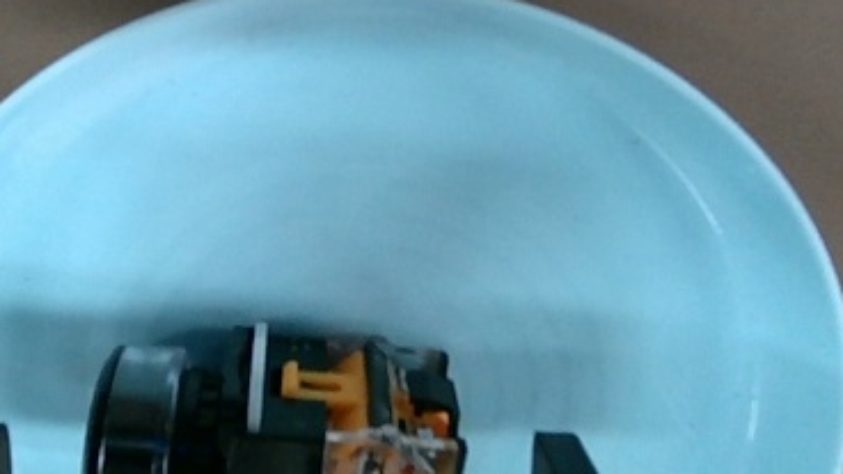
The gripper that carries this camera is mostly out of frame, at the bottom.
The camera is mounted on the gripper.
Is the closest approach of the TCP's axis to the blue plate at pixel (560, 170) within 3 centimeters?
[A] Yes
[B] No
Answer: B
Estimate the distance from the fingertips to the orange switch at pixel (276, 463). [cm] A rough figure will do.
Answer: 1 centimeter
